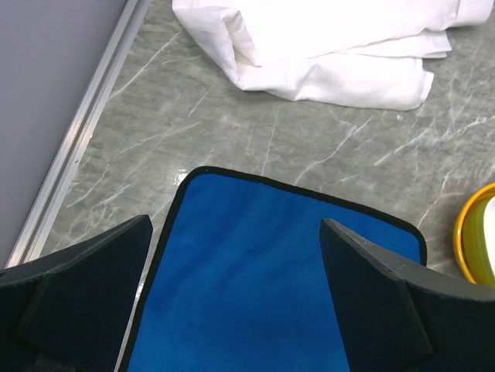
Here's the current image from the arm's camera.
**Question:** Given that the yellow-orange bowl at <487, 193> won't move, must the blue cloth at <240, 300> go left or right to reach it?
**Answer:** right

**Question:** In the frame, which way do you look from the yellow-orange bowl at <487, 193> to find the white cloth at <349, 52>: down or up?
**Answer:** up

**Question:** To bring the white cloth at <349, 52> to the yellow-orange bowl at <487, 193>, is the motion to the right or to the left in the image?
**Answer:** right

